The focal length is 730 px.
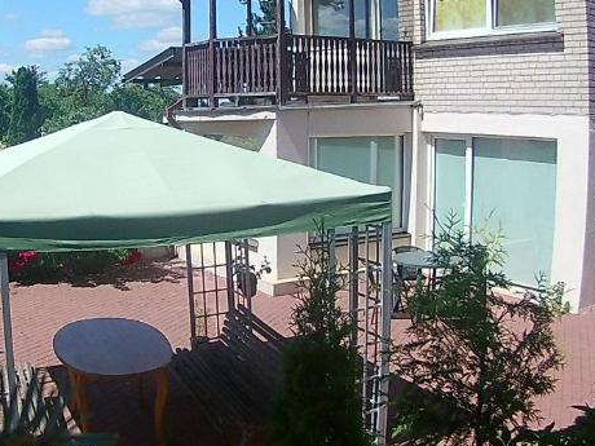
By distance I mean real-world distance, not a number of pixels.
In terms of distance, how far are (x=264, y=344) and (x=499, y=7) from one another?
23.9 ft

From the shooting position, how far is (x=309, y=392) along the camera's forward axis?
3.54 m

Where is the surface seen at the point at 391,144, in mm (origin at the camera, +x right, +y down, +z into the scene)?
(1589, -1365, 12547)

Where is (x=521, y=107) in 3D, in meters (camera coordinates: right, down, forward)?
(3.30, -1.72, 10.96)

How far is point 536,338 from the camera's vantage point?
3.87 meters

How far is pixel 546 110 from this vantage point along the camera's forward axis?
10679 mm

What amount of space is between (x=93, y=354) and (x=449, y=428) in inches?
146

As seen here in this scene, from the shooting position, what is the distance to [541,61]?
35.1 feet

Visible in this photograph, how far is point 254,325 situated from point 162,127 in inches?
79.9

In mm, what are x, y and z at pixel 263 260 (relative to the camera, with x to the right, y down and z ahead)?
(-570, 598, 11762)

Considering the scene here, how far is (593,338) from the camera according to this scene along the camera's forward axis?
31.2ft

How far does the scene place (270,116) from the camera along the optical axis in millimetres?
11167

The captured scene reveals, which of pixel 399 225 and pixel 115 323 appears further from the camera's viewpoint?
pixel 399 225

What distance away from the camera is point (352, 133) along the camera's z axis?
12.0 m

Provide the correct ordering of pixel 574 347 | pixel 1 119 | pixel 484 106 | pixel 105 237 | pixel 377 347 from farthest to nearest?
pixel 1 119, pixel 484 106, pixel 574 347, pixel 377 347, pixel 105 237

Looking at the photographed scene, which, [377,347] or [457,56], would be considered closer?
[377,347]

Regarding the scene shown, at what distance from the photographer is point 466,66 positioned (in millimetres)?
11656

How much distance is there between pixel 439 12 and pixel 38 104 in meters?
36.3

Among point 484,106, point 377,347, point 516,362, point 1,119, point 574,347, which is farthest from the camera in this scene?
point 1,119

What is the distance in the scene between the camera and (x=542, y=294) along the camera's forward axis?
4259 mm

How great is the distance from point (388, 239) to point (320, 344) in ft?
7.38

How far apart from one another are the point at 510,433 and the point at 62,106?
4453 centimetres

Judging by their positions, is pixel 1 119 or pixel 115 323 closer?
pixel 115 323
